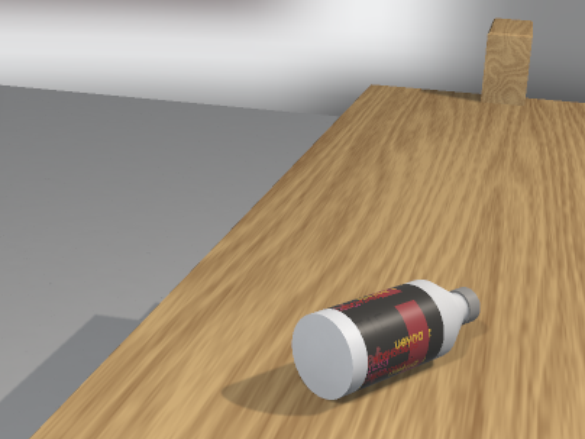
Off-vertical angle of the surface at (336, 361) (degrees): 0
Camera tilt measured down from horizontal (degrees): 18
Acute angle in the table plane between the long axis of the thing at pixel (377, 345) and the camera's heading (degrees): 48
